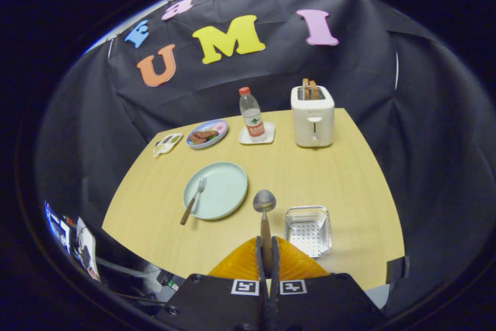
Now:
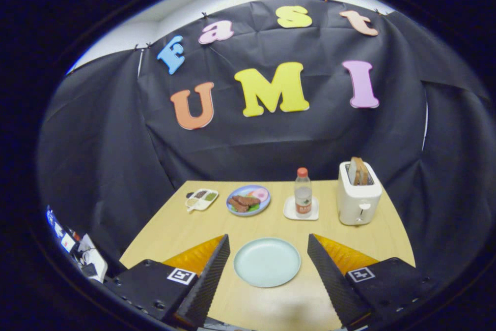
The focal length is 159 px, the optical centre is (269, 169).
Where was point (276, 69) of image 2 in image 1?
[231, 22]
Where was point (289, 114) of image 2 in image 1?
[246, 55]
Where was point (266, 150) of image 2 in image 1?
[226, 90]
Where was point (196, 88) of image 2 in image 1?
[159, 52]
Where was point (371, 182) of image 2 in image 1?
[322, 97]
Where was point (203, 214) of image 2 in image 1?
[167, 156]
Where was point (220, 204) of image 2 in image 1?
[182, 143]
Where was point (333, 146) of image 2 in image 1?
[293, 79]
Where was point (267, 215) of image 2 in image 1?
[224, 145]
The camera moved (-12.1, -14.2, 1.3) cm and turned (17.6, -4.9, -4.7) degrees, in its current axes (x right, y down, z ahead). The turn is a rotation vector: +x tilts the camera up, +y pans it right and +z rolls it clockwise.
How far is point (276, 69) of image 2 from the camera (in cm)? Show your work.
Match in image 1: (231, 22)
Lens distortion: too large to triangulate
Depth by eye ≈ 65.2 cm
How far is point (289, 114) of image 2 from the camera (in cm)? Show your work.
Match in image 1: (246, 55)
Lens distortion: too large to triangulate
Depth by eye ≈ 75.9 cm
